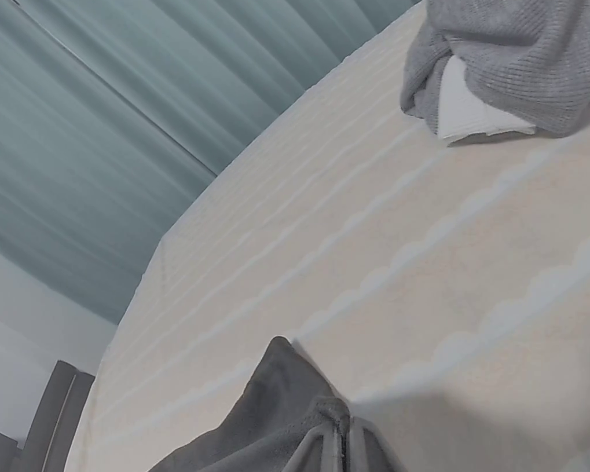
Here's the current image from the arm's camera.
In camera coordinates, pixel [389, 178] has a depth of 26.5 cm.
The actual distance between pixel [571, 460] and pixel [194, 114] is close to 155.4 cm.
Pixel [194, 114] lies at roughly 135.4 cm from the camera.
